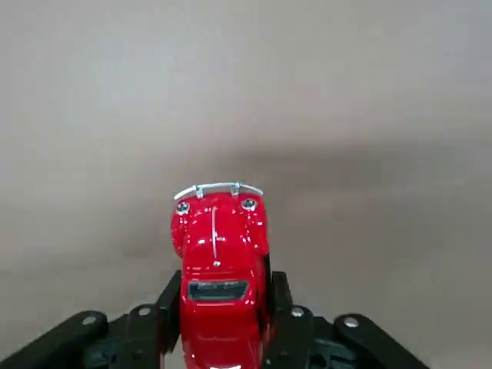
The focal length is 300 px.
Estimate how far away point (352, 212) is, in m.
0.231
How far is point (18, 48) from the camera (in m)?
0.207
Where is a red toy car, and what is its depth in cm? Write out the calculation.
Position in the image: (219, 224)
Edge pixels: (182, 279), (270, 273)
Apparent size = √((270 − 182)² + (279 − 273)²) = 88 px
True size ≈ 3.9 cm
Distance from the camera = focal length × true size ÷ apparent size = 300 × 3.9 ÷ 88 = 13.3 cm
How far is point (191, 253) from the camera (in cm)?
12.4
